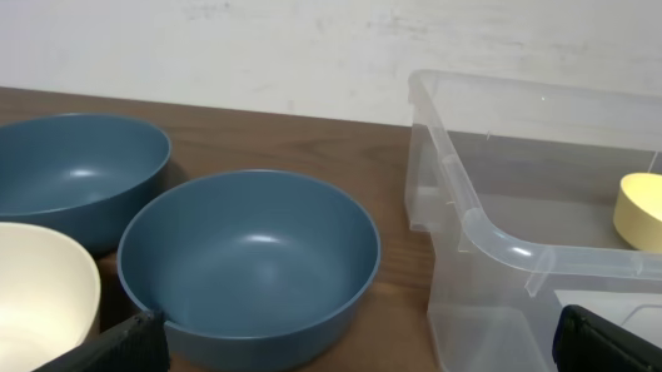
Determine whether pixel (98, 363) or pixel (537, 99) is closer to the camera. Format: JSON -> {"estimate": "pixel (98, 363)"}
Which sits closer to the camera, pixel (85, 223) or pixel (138, 50), in this frame? Format: JSON -> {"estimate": "pixel (85, 223)"}
please estimate depth for pixel (50, 325)
(in meters) Format: JSON -> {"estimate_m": 0.268}
If I drew a straight line from pixel (138, 50) to pixel (98, 363), how long would it be (meters)? Format: JSON -> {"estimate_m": 0.591}
Say the depth of pixel (481, 283). (in meters) Format: JSON -> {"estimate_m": 0.207}
What distance separates pixel (44, 341) from pixel (50, 325) (meters)? Format: JSON -> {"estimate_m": 0.010}
